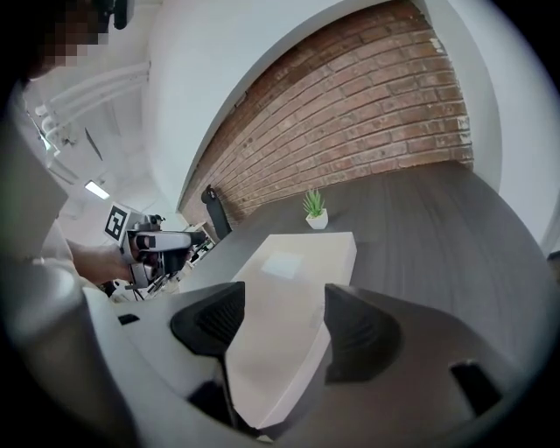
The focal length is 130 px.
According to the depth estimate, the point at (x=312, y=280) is 19.5 centimeters from the camera.
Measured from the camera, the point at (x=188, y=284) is 50.8 centimeters away.
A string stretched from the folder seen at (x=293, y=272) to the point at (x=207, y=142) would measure 115.7 centimeters.
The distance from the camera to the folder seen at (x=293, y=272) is 22.8 centimeters.
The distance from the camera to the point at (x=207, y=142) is 88.3 centimeters.
